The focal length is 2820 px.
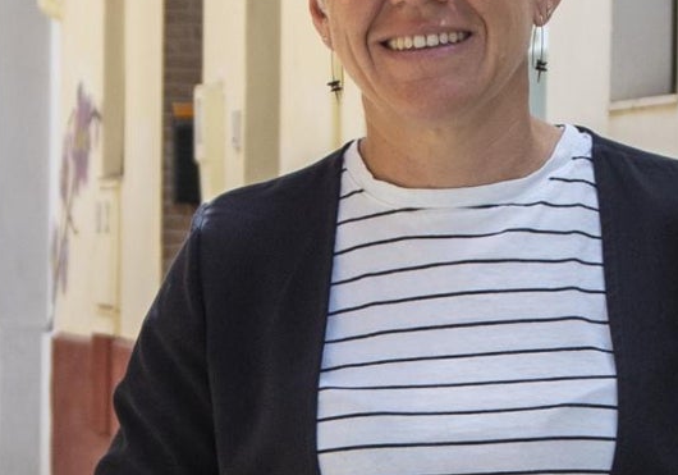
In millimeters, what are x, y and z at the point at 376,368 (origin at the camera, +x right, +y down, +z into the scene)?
(35, 120, 2594)

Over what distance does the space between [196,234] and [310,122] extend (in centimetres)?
889

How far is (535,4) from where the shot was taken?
2661 millimetres

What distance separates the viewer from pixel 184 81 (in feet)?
46.7

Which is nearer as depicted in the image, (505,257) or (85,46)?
(505,257)

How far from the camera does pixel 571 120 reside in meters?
8.99

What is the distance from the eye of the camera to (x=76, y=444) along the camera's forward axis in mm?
15577

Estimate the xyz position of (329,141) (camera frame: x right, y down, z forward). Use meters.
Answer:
(-0.04, -0.38, 11.23)

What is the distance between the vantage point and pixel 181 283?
2.69 meters

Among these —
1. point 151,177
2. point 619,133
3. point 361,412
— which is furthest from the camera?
point 151,177

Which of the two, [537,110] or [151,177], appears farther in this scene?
[151,177]

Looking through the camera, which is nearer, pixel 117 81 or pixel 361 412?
pixel 361 412

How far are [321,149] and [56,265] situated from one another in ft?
17.8

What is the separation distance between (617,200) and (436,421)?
0.28 m

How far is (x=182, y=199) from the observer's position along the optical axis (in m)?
13.9

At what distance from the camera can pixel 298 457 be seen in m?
2.56

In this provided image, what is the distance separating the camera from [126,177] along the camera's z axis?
14.9m

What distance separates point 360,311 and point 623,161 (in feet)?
0.96

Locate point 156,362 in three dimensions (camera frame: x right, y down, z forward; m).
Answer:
(-0.17, 0.12, 2.69)

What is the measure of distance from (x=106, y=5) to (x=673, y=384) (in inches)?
513

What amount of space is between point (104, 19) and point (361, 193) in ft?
42.0

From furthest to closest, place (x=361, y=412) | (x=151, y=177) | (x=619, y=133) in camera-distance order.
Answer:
(x=151, y=177) → (x=619, y=133) → (x=361, y=412)

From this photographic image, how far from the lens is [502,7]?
2.58 metres
